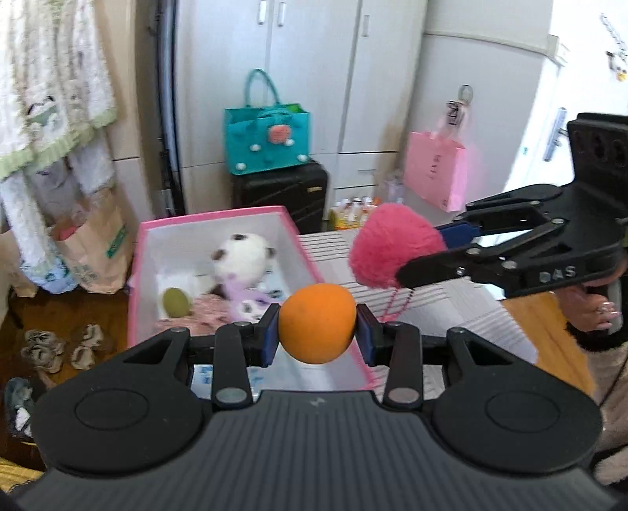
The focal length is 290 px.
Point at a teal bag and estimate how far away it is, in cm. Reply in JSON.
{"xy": [266, 142], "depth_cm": 94.7}
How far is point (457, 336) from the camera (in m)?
0.09
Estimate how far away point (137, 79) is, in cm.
86.1
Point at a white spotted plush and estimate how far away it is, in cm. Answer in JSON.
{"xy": [240, 260], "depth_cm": 37.3}
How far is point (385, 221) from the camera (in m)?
0.18
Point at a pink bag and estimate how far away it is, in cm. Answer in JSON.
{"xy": [436, 175], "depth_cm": 110.3}
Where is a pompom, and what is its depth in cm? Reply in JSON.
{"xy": [391, 252], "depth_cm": 17.8}
